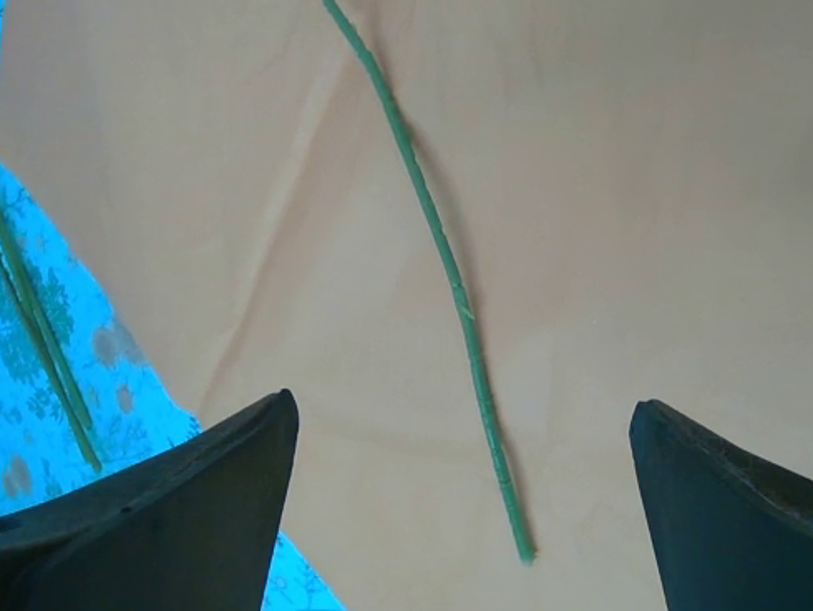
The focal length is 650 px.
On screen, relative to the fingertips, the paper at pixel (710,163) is higher.
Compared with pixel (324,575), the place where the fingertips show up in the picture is higher.
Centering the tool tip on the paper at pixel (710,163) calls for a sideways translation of 7.7 cm to the right.
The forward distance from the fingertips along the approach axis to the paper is 9.0 cm.
